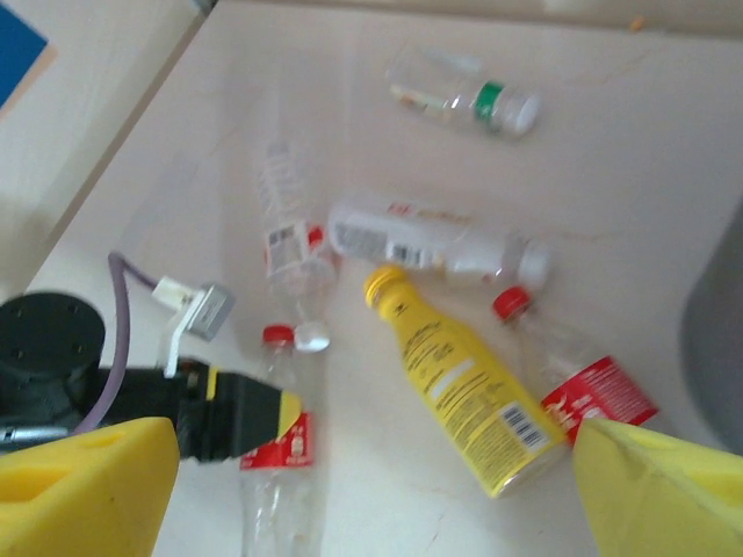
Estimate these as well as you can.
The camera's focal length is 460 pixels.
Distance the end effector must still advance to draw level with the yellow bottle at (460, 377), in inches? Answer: 7.5 in.
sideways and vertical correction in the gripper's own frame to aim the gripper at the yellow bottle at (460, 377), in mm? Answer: Right: 62 mm, down: 137 mm.
